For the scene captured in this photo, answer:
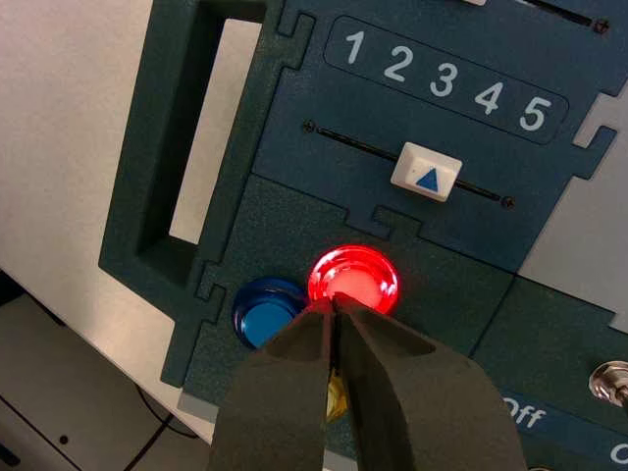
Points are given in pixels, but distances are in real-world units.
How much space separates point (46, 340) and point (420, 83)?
0.514m

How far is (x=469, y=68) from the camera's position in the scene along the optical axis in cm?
12.9

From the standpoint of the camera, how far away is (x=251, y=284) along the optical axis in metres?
0.158

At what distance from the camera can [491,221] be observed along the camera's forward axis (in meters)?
0.142

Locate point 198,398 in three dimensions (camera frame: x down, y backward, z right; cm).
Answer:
(7.0, -17.8, -5.0)

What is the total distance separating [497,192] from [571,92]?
0.119 ft

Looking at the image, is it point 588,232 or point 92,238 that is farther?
point 92,238

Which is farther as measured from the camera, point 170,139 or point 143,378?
point 143,378

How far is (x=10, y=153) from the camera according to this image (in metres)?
0.249

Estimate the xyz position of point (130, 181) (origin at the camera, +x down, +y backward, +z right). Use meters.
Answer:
(-0.020, -0.153, -0.068)

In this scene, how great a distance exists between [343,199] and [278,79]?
1.79 inches

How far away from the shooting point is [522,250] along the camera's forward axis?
143 millimetres

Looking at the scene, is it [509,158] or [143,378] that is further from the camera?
[143,378]

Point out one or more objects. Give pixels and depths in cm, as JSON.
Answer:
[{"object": "glowing red button", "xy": [354, 276], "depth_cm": 14.9}]

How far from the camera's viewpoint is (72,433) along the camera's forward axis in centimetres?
43.5

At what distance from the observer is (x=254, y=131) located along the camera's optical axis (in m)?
0.142

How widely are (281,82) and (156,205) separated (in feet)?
0.224

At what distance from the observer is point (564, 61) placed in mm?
125
